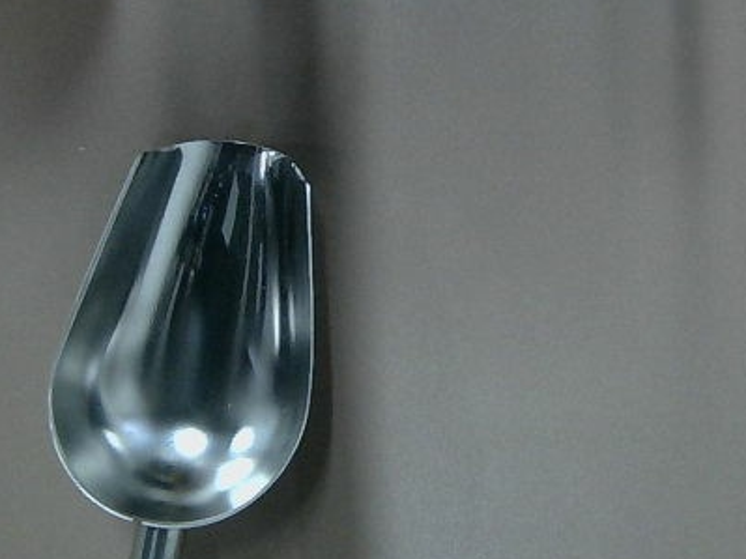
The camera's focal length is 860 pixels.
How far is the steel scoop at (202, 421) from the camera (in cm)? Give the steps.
Real size: about 9.7 cm
Endpoints: (49, 421), (313, 421)
Size in the image = 313 - 49 = 264 px
Depth = focal length * real size / size in the image = 860 * 9.7 / 264 = 31.6 cm
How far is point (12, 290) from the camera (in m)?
0.361
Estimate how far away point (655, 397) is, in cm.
35.2
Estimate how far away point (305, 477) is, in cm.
35.9
